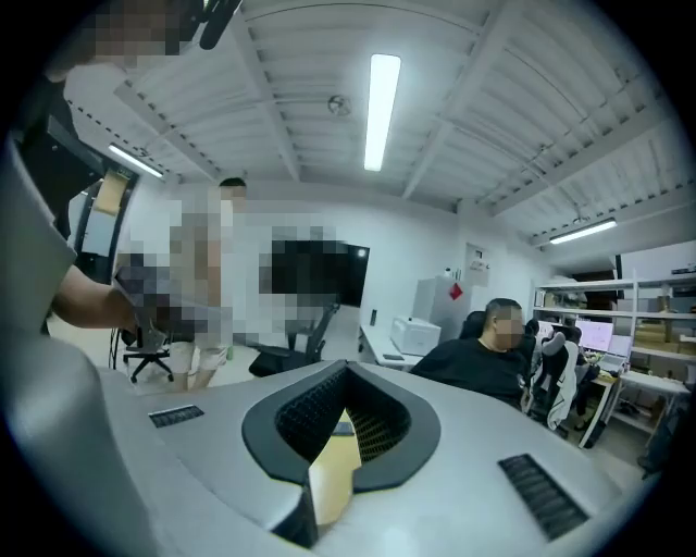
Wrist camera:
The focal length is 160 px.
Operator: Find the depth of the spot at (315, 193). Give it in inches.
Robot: 150.5 inches.
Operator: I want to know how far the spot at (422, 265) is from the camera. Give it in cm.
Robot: 345.3 centimetres.
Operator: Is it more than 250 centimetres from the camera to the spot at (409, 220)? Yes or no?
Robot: Yes.
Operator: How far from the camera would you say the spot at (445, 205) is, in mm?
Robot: 3650 millimetres.
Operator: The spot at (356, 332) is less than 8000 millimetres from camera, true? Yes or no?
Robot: Yes.
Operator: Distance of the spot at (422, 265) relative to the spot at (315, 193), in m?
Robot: 3.122 metres.
